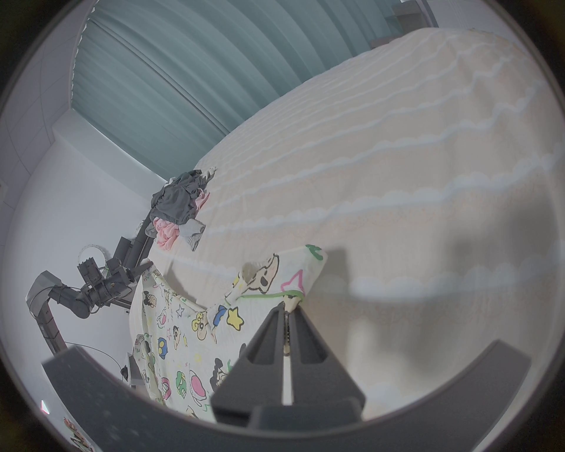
Measured in 3D, the distance from the spot at pixel x=371, y=347 to the spot at pixel x=187, y=124 is 1.91 m.
The spot at pixel x=263, y=203 is at a depth of 0.24 m.
Relative to the spot at pixel x=371, y=347, the spot at pixel x=187, y=124 is further back by 1.14 m.
Measured from the camera, the closer of the spot at pixel x=227, y=132 and the spot at pixel x=187, y=162 is the spot at pixel x=227, y=132.
